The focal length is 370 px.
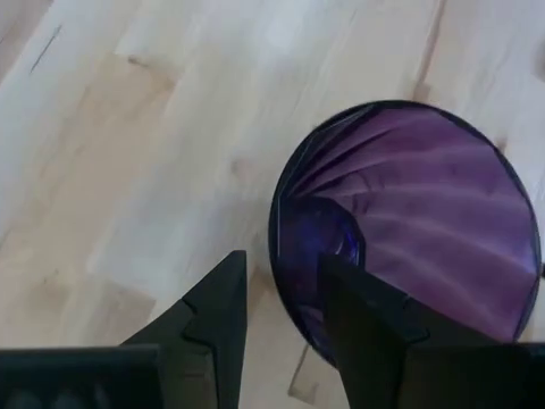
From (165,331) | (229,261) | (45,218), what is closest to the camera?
(165,331)

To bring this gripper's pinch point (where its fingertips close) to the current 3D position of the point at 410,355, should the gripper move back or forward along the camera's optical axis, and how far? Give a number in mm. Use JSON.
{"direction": "back", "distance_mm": 49}

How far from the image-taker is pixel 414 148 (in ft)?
0.444

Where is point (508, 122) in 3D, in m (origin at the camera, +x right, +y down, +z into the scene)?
(0.168, -0.059, 0.270)

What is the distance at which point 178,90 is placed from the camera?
0.737 feet

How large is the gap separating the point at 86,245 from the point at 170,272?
0.158ft

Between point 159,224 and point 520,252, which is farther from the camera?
point 159,224

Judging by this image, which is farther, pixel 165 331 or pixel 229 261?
pixel 229 261

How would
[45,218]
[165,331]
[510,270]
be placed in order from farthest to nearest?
[45,218]
[510,270]
[165,331]

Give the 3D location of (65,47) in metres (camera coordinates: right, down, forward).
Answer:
(-0.124, -0.094, 0.215)

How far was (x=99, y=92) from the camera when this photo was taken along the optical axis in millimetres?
214

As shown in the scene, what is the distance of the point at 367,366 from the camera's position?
76 mm

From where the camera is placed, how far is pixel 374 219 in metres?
0.139

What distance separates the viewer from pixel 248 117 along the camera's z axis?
23.1 centimetres

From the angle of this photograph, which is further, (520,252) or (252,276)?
(252,276)

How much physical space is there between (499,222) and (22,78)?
0.250m

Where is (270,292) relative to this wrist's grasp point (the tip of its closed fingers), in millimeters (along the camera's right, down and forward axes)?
(-6, 32, 106)

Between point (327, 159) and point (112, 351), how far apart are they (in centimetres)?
10.8

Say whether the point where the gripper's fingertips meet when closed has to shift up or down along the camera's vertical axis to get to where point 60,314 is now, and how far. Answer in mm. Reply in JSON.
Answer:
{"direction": "down", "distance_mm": 40}

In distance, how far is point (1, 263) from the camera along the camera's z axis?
18.9 cm

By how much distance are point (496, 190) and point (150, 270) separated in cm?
16.9

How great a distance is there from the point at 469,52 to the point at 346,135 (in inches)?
8.02

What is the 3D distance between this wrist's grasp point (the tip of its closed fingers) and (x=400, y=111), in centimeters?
6.7

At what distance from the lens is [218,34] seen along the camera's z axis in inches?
9.29

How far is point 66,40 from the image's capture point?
0.215 m

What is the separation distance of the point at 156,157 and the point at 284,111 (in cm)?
8.5

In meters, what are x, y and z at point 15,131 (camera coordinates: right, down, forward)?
(-0.146, -0.042, 0.201)
